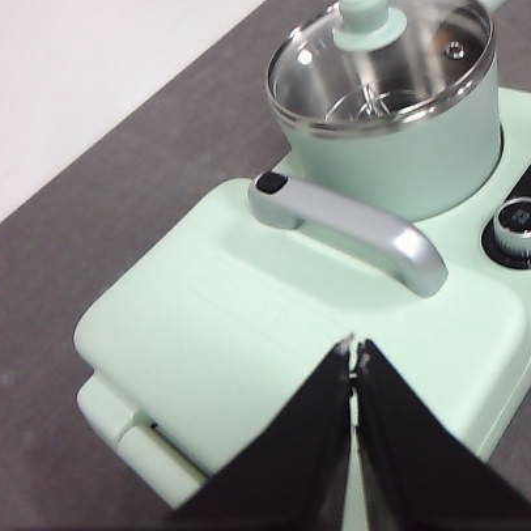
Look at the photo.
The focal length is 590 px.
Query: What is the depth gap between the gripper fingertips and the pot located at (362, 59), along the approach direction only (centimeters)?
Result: 29.8
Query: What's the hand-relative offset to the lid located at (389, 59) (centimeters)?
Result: right 2.2 / up 3.2 / forward 29.9
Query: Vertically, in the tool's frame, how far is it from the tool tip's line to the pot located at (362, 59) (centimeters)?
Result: up 3.2
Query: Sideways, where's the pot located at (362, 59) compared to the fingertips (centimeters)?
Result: right 0.5
